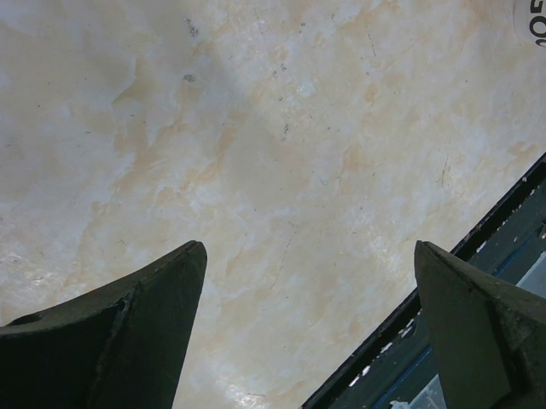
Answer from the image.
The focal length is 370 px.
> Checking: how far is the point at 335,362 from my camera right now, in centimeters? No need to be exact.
About 35 centimeters.
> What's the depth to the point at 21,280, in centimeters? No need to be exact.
About 21 centimeters.
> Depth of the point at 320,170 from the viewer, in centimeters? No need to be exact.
About 27 centimeters.
